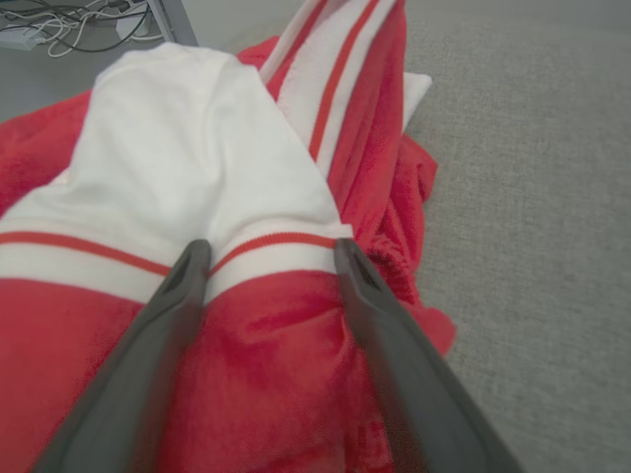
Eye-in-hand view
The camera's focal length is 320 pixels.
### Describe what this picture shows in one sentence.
Two dark gripper fingers are at a crumpled red and white piece of fabric on a grey surface, with some cables in the background.

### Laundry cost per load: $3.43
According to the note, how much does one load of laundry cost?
One load of laundry costs $3.43.

### Find the depth of the metal leg @ (171, 20). Report lengths in centimeters.
62.2 cm

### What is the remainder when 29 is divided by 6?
The remainder is 5.

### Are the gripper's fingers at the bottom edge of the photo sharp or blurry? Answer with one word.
Blurry

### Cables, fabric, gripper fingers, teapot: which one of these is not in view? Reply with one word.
Teapot

